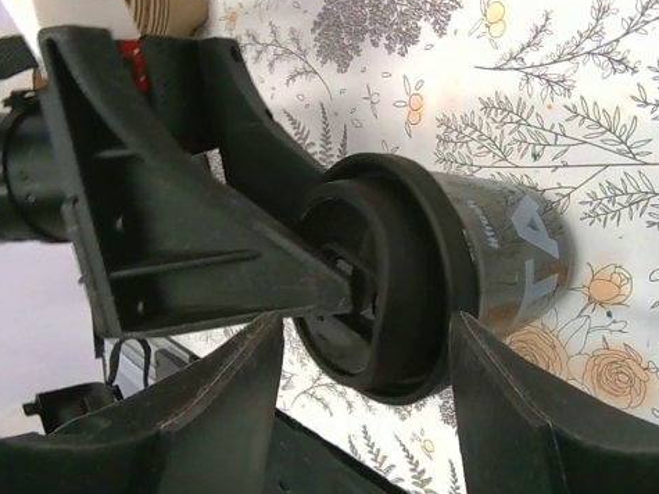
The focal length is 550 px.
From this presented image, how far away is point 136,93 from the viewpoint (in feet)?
0.58

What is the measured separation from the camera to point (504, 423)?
85 millimetres

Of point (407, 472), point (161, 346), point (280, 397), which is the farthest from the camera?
point (161, 346)

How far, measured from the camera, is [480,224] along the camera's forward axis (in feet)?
0.59

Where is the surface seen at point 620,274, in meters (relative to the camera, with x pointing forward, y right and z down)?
(0.215, 0.120, 0.011)

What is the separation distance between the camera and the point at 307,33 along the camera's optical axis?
35.8cm

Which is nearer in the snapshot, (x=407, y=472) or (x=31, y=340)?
(x=407, y=472)

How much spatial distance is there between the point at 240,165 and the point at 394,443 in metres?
0.20

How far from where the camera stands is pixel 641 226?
206 millimetres

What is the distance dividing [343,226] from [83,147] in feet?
0.28

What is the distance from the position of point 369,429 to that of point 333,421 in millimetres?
39

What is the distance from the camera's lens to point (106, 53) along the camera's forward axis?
173 millimetres

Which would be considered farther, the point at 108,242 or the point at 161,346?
the point at 161,346

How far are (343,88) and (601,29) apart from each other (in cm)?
16.1

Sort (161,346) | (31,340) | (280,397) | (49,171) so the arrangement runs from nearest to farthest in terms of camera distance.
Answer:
1. (49,171)
2. (280,397)
3. (161,346)
4. (31,340)

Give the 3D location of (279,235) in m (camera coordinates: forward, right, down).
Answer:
(0.185, -0.016, -0.004)

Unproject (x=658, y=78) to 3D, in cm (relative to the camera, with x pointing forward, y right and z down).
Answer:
(19.6, 12.4, -6.4)

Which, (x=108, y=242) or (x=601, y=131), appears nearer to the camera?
(x=108, y=242)

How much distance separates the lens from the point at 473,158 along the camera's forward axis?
0.27 meters

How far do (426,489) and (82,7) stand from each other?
0.30 meters

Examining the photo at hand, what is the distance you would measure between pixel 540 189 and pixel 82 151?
0.600ft

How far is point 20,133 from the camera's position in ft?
0.72

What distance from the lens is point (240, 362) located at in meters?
0.11
